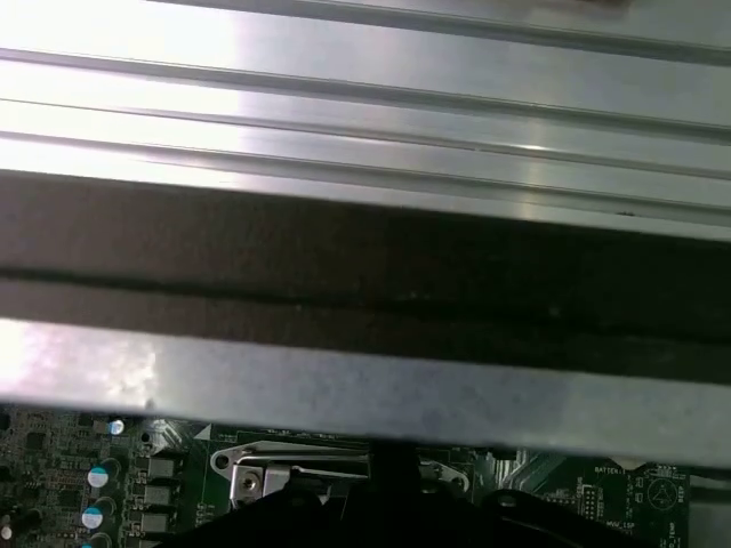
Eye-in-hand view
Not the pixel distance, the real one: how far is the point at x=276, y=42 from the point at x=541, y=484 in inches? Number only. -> 9.0
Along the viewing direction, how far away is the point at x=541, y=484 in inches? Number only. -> 7.2
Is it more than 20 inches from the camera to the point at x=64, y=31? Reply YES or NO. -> NO
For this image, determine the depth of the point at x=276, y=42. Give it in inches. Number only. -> 8.4
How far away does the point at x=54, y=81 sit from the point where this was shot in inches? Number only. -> 8.3
